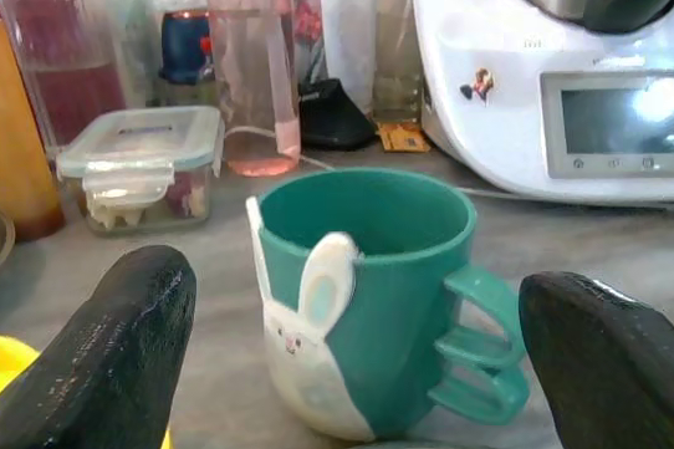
Question: Please work out how wide the teal mug at (376, 368) is. In metres, please.
Answer: 0.083 m

